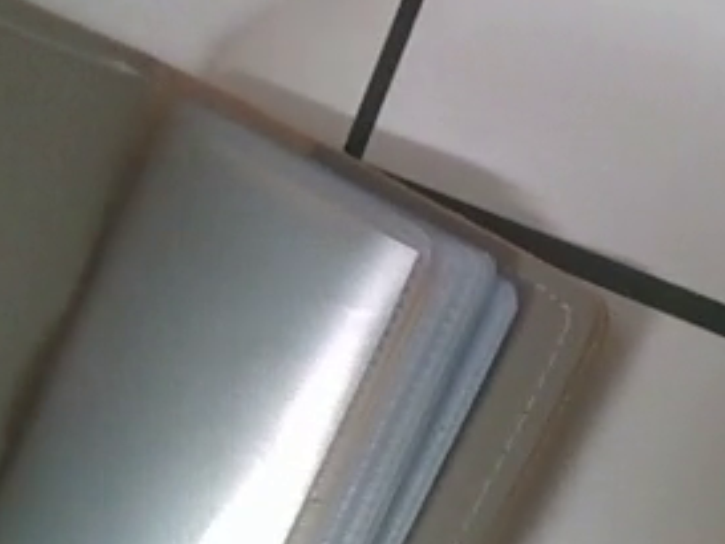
range to the point at (452, 195) = 6.0 in.
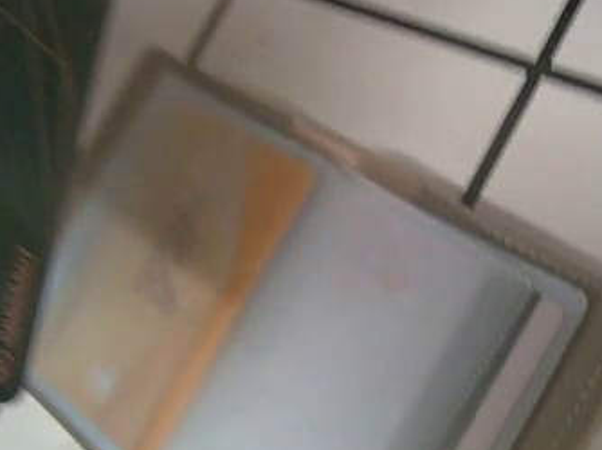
range to the point at (145, 17) = 9.2 in.
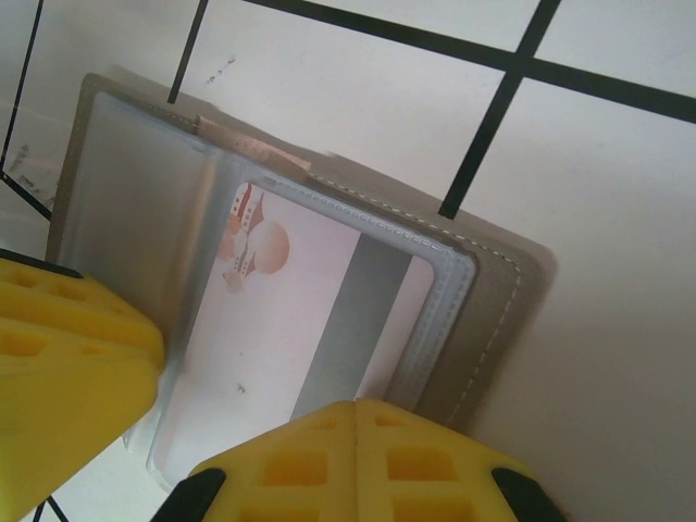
range to the point at (122, 272) = 5.3 in.
